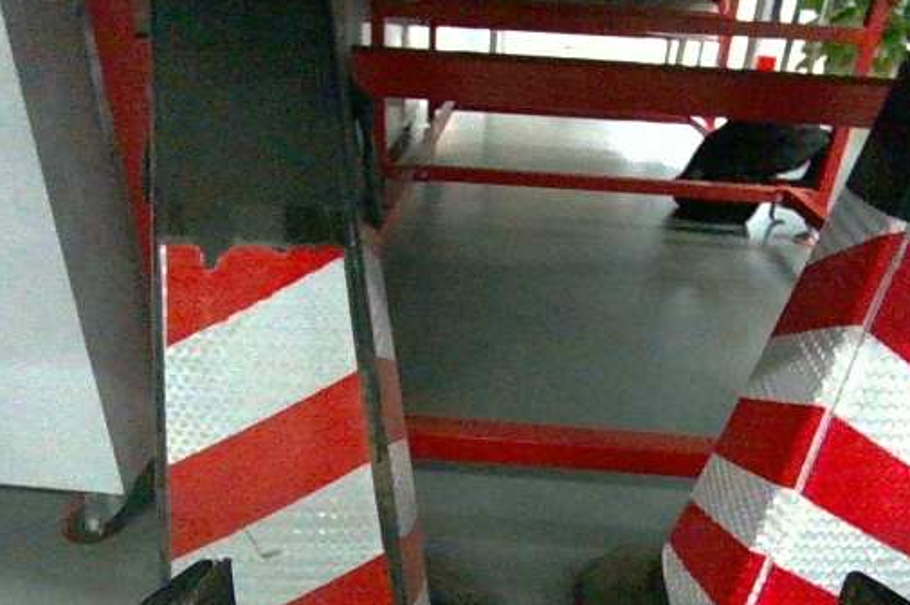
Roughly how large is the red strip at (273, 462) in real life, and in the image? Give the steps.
Actual span ≈ 13.5 cm
Opposite edges: (171, 514), (363, 418)
Span in pixels = √((363 - 171)² + (514 - 418)²) = 215 px
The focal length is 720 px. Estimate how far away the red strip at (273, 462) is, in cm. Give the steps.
Depth = focal length · actual span / span in pixels = 720 · 13.5 / 215 = 45.2 cm
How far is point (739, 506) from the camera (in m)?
0.604
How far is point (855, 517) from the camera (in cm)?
53.6
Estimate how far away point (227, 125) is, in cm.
35.9
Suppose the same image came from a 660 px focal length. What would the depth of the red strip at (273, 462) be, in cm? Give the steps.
Depth = focal length · actual span / span in pixels = 660 · 13.5 / 215 = 41.4 cm
